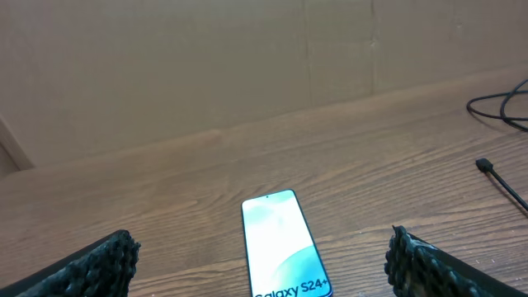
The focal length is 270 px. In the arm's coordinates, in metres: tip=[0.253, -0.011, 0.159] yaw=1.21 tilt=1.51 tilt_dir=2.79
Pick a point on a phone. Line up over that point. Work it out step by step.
Phone: pixel (280, 246)
Going straight down, the gripper lands: below the picture
Offset right in the picture ≈ -0.008 m
Offset up in the picture ≈ 0.136 m
Picture right, in the arm's axes = (cos(yaw), sin(yaw)) = (cos(1.21), sin(1.21)) = (0.353, 0.936)
Picture up, in the arm's axes = (-sin(yaw), cos(yaw)) = (-0.936, 0.353)
Move = offset right × picture right + offset up × picture up = -0.008 × (0.353, 0.936) + 0.136 × (-0.936, 0.353) = (-0.130, 0.041) m
Target = tip + move = (0.253, -0.011) + (-0.130, 0.041) = (0.123, 0.030) m
Length of the move = √((-0.130)² + 0.041²) = 0.136 m
Lined up before moving (within 0.02 m)? 0.136 ≥ 0.02, so no
